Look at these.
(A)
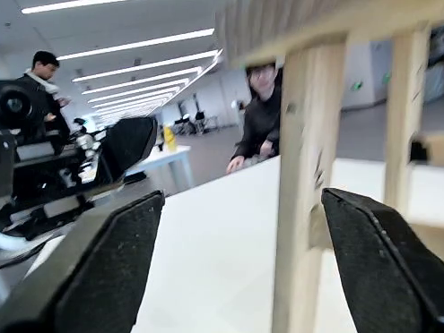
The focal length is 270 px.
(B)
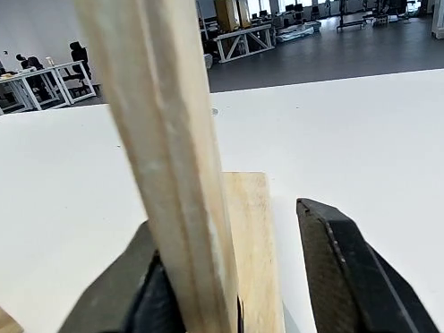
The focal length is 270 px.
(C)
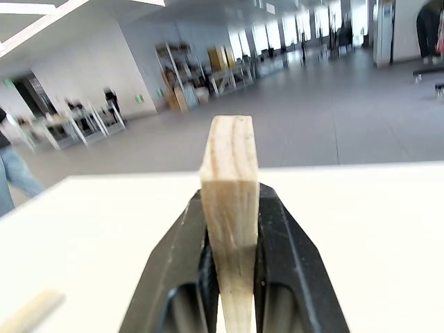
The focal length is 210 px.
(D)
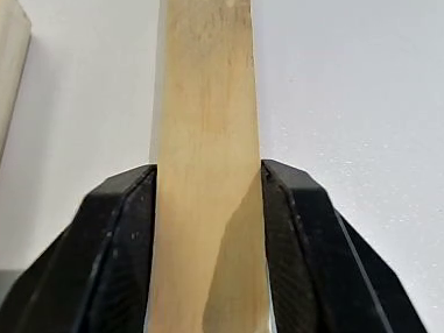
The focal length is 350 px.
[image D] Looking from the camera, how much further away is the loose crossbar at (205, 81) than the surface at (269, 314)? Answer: Approx. 0.020 m.
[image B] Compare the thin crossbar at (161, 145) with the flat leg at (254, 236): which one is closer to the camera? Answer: The thin crossbar.
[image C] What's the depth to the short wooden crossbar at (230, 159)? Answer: Approx. 0.060 m.
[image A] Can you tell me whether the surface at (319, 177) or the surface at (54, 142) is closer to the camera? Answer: The surface at (319, 177).
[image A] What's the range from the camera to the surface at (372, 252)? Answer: Approx. 0.063 m.
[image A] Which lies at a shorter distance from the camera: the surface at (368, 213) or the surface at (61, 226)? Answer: The surface at (368, 213).
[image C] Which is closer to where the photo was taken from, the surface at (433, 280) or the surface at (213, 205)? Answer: The surface at (213, 205).
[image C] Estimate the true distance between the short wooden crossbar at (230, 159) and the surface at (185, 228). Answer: Approx. 0.026 m.
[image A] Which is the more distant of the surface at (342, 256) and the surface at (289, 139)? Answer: The surface at (289, 139).
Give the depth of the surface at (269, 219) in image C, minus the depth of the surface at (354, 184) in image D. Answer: -0.052 m.
